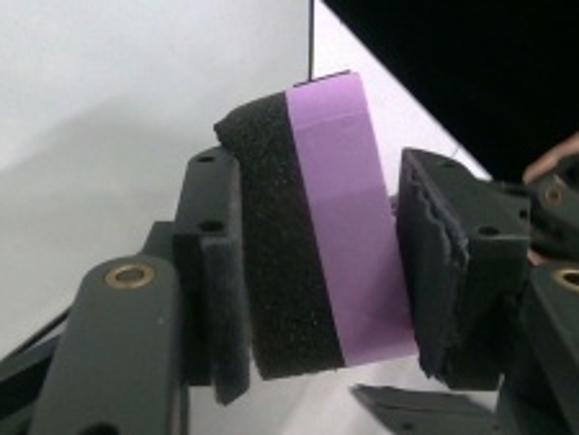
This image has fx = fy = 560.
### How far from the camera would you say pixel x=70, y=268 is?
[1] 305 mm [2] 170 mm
[2]

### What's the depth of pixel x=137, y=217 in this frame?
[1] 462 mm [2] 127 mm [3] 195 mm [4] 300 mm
[3]

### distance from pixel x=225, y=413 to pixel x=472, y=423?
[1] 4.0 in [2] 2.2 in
[1]

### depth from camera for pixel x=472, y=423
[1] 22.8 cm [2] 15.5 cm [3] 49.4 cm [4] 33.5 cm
[2]

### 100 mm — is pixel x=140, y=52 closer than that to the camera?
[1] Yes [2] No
[2]

